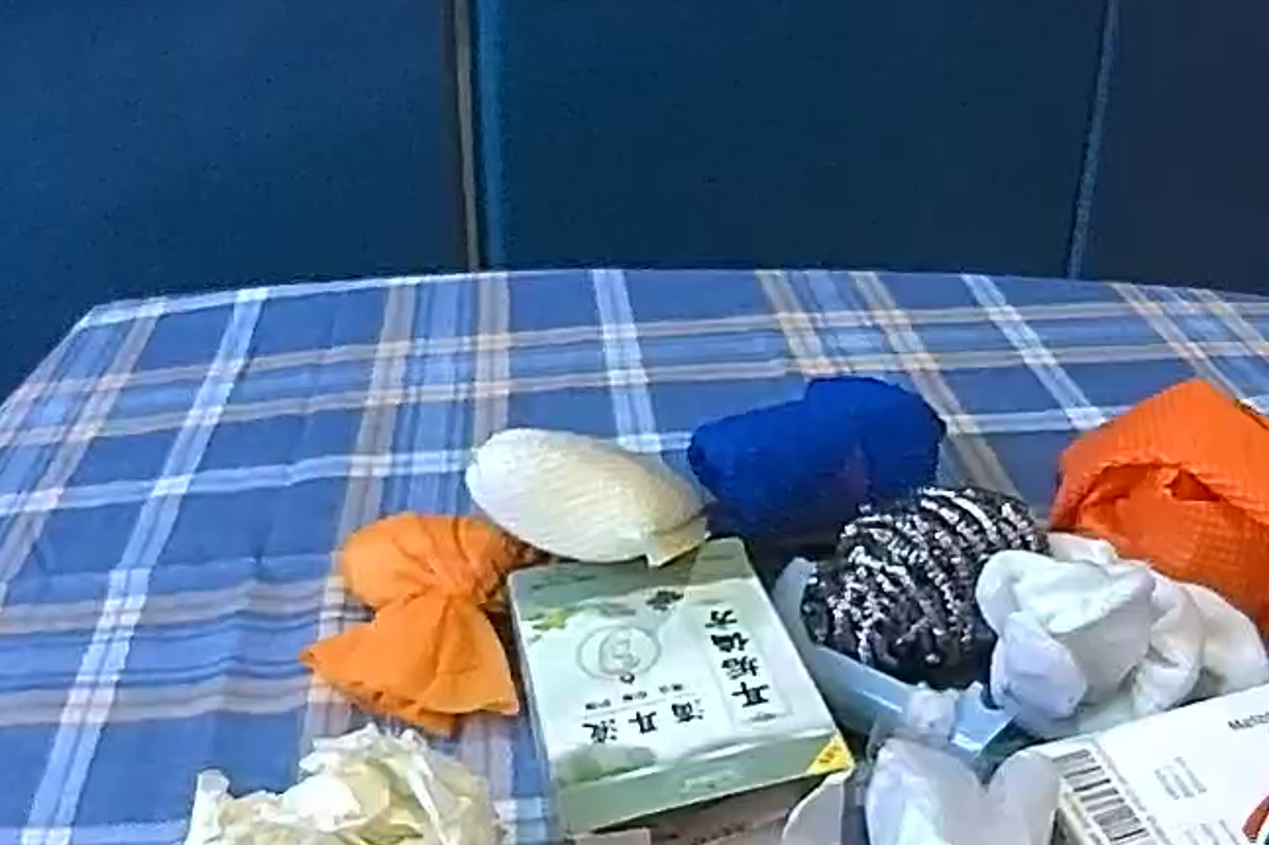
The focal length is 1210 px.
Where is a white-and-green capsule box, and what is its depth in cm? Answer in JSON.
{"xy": [1248, 806], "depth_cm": 22.9}
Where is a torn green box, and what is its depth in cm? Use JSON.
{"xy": [678, 708], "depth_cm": 24.2}
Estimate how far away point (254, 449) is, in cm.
37.9
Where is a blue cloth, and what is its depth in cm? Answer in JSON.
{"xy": [816, 452], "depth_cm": 30.9}
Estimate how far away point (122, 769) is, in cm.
26.0
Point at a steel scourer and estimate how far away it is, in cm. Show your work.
Location: (924, 580)
Edges: (873, 671), (956, 487)
Apparent size = sqrt((956 - 873)^2 + (671 - 487)^2) = 202 px
True size: about 4.7 cm
Distance = focal length * true size / apparent size = 1210 * 4.7 / 202 = 28.2 cm
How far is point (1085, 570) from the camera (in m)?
0.240
